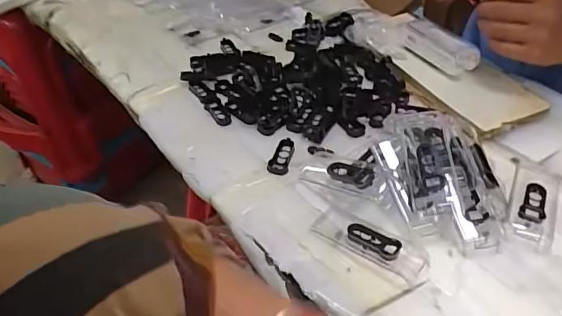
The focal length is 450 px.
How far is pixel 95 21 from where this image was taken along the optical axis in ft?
2.616

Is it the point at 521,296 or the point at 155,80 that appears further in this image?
the point at 155,80

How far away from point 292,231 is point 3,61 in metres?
0.998

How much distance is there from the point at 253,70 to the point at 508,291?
393mm

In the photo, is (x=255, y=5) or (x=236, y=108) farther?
(x=255, y=5)

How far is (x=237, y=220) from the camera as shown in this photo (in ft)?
1.480

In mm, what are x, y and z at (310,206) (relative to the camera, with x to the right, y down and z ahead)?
(30, 49, 458)

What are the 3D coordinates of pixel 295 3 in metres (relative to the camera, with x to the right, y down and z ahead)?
(0.026, -0.263, 0.776)

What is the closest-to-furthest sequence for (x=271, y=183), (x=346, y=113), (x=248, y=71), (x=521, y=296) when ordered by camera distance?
(x=521, y=296)
(x=271, y=183)
(x=346, y=113)
(x=248, y=71)

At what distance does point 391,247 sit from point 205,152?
0.770 feet

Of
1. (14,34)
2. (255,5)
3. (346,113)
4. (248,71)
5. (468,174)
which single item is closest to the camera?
(468,174)

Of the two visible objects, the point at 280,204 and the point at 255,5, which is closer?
the point at 280,204

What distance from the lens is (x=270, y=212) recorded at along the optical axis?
0.450 metres

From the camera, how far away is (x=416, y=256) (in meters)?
0.413

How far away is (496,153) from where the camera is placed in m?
0.509

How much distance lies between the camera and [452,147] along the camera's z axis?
18.09 inches

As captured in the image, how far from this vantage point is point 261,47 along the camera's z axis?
27.45 inches

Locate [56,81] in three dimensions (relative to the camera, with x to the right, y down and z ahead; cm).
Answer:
(-53.3, -18.1, 107.8)

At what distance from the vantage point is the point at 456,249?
0.419 metres

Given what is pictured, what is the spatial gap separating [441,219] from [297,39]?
385 millimetres

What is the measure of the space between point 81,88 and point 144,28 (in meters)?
0.400

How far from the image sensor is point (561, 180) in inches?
19.09

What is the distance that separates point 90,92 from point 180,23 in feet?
1.396
